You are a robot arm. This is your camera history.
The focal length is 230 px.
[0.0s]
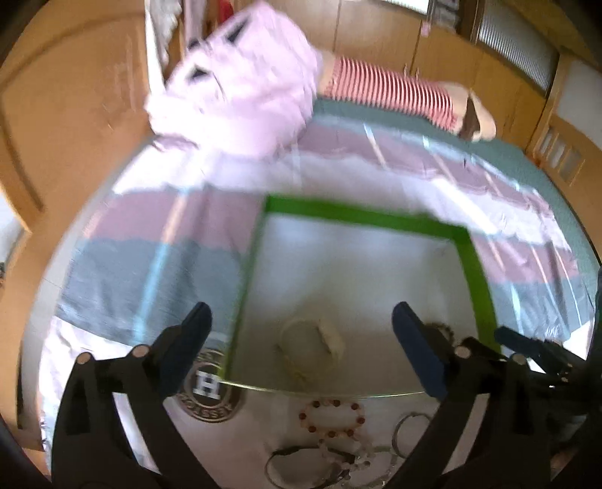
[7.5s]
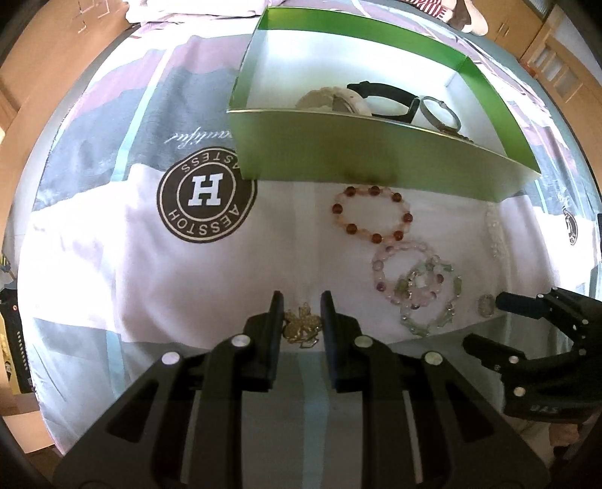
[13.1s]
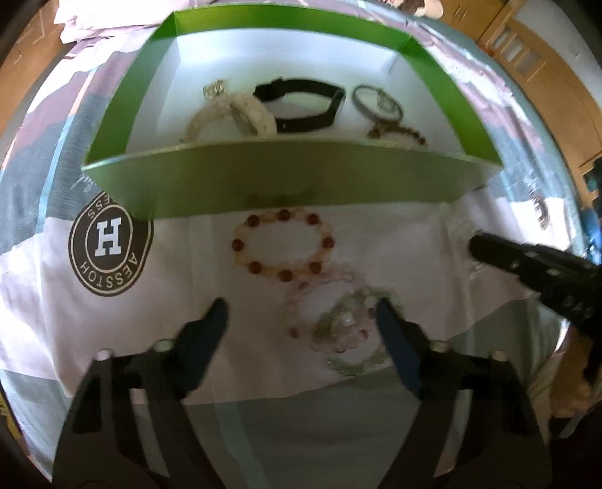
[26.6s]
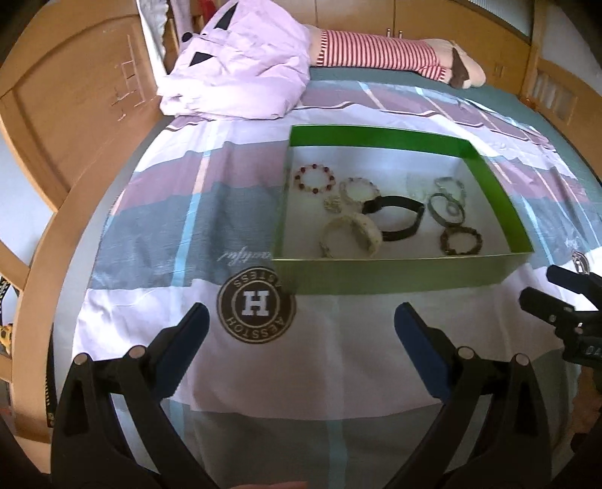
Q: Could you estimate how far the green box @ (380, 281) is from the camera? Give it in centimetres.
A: approximately 19.8cm
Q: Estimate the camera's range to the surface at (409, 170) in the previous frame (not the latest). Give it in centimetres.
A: approximately 12.3cm
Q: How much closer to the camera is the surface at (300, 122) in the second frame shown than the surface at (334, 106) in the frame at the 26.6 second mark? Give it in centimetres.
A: 36.7cm
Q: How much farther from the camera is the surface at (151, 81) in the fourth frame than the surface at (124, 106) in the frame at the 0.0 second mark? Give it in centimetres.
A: 7.2cm
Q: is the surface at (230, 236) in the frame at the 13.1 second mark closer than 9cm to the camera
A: no
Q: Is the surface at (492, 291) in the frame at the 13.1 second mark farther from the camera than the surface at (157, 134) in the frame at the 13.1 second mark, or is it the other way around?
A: the surface at (492, 291) in the frame at the 13.1 second mark
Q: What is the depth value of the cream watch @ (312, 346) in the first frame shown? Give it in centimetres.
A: approximately 22.9cm
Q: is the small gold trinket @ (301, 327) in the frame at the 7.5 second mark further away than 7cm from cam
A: yes
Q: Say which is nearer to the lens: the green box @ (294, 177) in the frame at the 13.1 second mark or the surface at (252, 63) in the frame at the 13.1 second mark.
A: the green box @ (294, 177) in the frame at the 13.1 second mark
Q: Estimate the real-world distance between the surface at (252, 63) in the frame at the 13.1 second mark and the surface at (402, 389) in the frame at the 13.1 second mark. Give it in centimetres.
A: approximately 33.7cm
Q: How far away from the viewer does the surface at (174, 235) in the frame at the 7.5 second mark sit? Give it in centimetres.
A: approximately 15.3cm
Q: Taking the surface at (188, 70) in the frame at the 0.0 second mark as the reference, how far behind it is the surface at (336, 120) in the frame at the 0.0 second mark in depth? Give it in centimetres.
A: approximately 22.2cm
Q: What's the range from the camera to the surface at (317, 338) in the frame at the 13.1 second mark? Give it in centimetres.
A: approximately 13.6cm
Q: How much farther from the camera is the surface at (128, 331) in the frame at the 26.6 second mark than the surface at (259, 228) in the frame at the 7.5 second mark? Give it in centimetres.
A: 4.2cm
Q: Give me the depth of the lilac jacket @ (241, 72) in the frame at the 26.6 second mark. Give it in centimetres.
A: approximately 43.3cm
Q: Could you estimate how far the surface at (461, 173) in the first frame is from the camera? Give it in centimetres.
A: approximately 51.1cm
